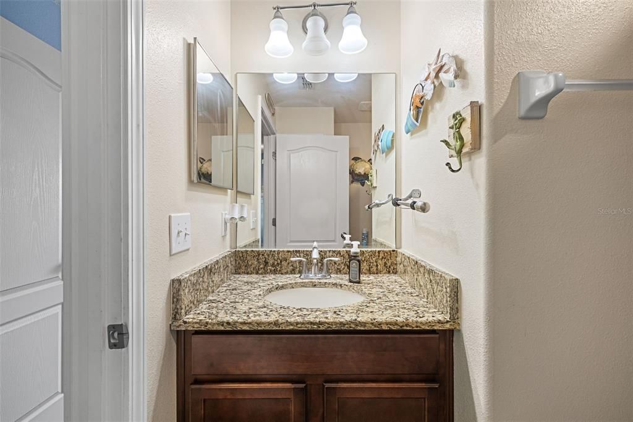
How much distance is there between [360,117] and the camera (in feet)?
5.50

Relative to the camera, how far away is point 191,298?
1089mm

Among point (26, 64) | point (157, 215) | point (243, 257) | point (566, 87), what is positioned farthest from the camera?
point (243, 257)

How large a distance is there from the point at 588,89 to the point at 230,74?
1.43 m

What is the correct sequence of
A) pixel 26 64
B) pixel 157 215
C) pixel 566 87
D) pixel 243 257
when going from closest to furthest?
1. pixel 566 87
2. pixel 157 215
3. pixel 26 64
4. pixel 243 257

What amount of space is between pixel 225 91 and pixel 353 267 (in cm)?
96

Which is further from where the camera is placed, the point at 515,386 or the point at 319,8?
the point at 319,8

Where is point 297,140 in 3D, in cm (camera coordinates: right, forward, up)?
(-10, 168, 35)

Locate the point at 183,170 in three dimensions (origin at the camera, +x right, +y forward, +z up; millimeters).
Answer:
(-431, 1093, 132)

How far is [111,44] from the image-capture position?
2.56 feet

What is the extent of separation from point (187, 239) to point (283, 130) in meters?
0.81

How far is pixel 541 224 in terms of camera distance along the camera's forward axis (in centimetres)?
82

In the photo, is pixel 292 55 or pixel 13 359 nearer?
pixel 13 359

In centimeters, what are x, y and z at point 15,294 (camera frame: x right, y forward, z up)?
(-100, 112, -28)

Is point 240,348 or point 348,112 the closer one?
point 240,348

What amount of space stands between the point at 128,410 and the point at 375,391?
67 centimetres

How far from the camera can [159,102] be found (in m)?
0.93

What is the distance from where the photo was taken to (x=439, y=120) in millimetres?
1141

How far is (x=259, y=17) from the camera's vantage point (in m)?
1.67

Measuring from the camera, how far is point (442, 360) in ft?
3.38

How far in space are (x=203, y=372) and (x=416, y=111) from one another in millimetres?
1135

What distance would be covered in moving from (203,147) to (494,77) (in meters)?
0.94

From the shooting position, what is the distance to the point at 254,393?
1.02 meters
